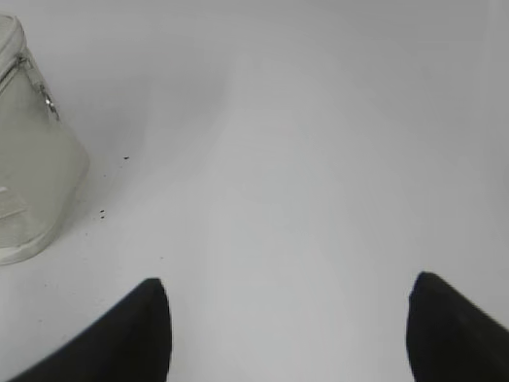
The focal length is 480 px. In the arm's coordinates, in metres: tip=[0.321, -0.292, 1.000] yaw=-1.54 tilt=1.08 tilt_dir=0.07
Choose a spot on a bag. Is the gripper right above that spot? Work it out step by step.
Bag: at (35, 162)
Where the gripper would land: below the image
Gap right in the image ~ -0.207 m
Gap up in the image ~ 0.211 m
Image right, in the arm's axes = (cos(yaw), sin(yaw)) = (cos(-1.54), sin(-1.54)) = (0.031, -1.000)
Image up, in the arm's axes = (-sin(yaw), cos(yaw)) = (1.000, 0.031)
Move = gap right * image right + gap up * image up = -0.207 * (0.031, -1.000) + 0.211 * (1.000, 0.031) = (0.205, 0.214) m
Goal = tip + move = (0.321, -0.292) + (0.205, 0.214) = (0.526, -0.078) m
Length of the move = sqrt(0.205**2 + 0.214**2) = 0.296 m
Lined up (within 0.02 m)? 0.296 >= 0.02, so no
